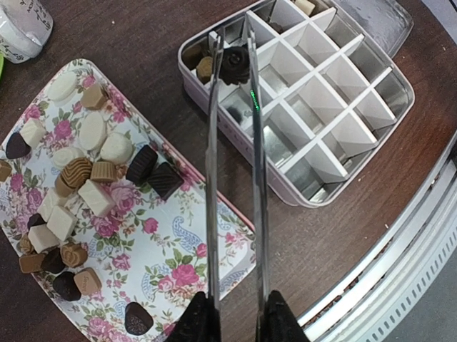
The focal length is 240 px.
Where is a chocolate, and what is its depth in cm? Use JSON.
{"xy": [143, 163], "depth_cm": 19.8}
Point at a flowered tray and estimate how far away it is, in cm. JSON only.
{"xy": [146, 249], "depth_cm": 21.2}
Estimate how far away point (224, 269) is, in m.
0.22
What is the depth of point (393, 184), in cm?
24.6
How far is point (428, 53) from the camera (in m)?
0.27
